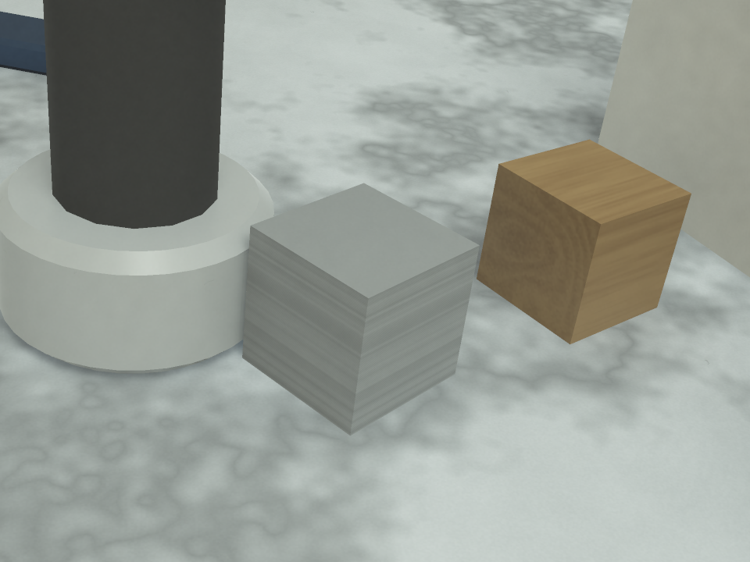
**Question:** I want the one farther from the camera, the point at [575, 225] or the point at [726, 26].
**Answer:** point at [726, 26]

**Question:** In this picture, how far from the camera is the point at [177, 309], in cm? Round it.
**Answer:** 26

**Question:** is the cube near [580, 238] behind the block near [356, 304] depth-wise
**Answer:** yes

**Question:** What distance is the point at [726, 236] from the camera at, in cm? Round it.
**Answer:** 35

